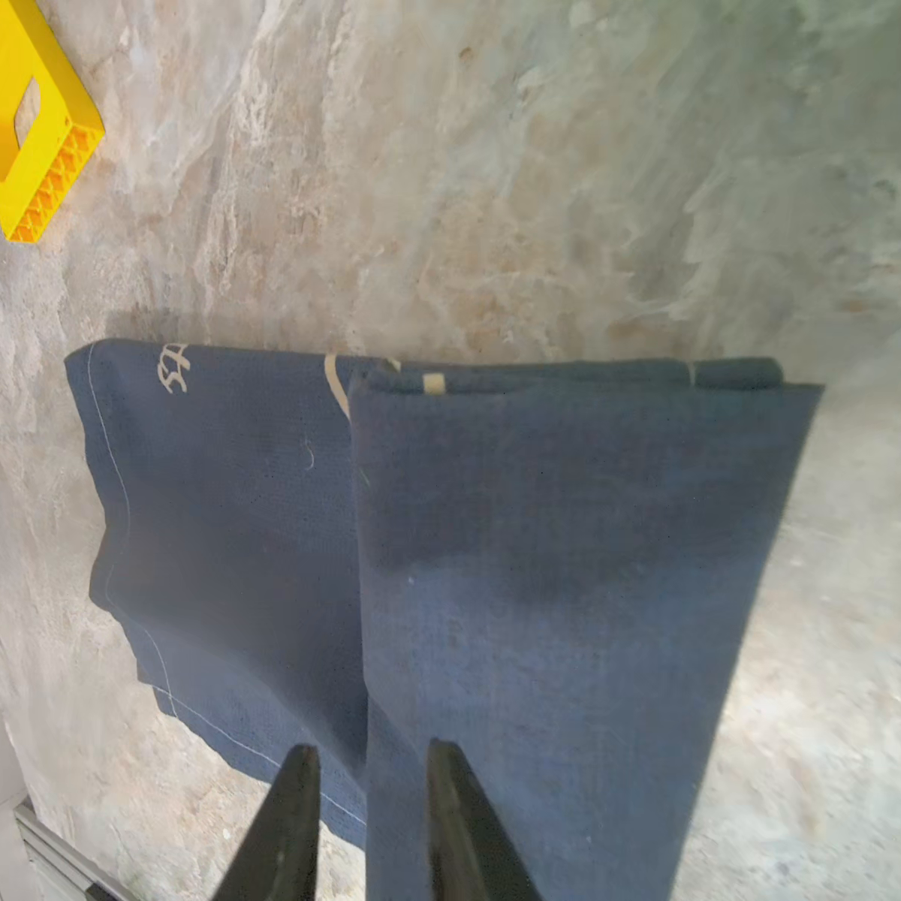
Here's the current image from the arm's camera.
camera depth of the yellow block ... 0.253 metres
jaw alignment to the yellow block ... 0.186 metres left and 0.149 metres up
